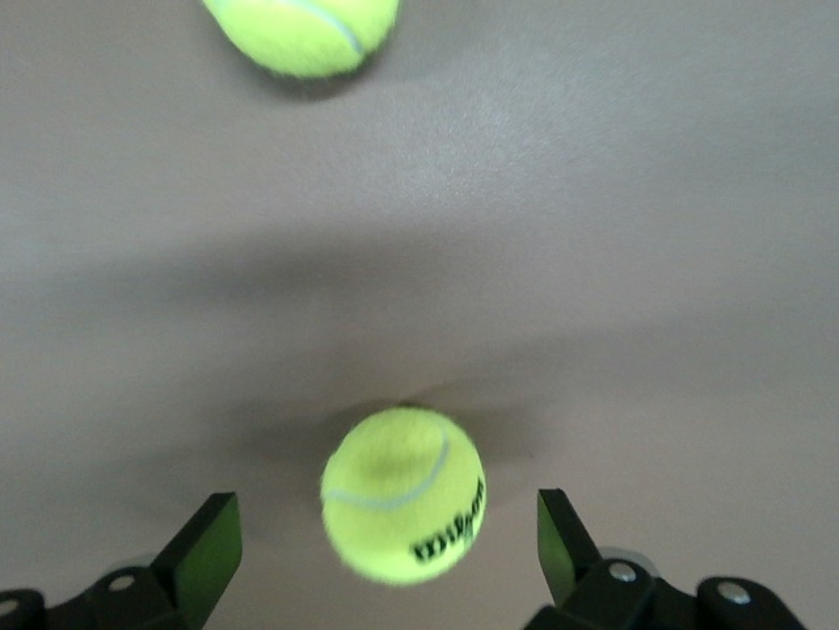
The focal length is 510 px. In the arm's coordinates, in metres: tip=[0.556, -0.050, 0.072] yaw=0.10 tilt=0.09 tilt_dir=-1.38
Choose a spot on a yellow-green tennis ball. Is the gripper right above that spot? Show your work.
Yellow-green tennis ball: at (403, 486)
Spot straight below the gripper: (393, 447)
Error right in the image ≈ 0.004 m
Error up in the image ≈ -0.009 m
Image right, in the arm's axes = (cos(yaw), sin(yaw)) = (cos(0.10), sin(0.10)) = (0.995, 0.100)
Image up, in the arm's axes = (-sin(yaw), cos(yaw)) = (-0.100, 0.995)
Move = error right · image right + error up · image up = 0.004 · (0.995, 0.100) + (-0.009) · (-0.100, 0.995) = (0.005, -0.009) m
Target = tip + move = (0.556, -0.050) + (0.005, -0.009) = (0.561, -0.059) m
Length of the move = √(0.005² + (-0.009)²) = 0.010 m
Lined up (within 0.02 m)? 0.010 < 0.02, so yes
